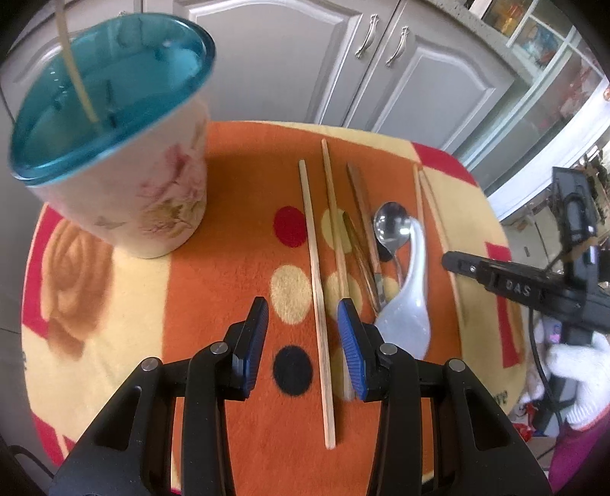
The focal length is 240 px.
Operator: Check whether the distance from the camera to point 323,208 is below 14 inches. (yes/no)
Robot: Yes.
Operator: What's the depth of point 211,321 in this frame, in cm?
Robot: The depth is 14.3 centimetres.
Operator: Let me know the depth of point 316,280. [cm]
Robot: The camera is 16.5 centimetres from point 316,280.
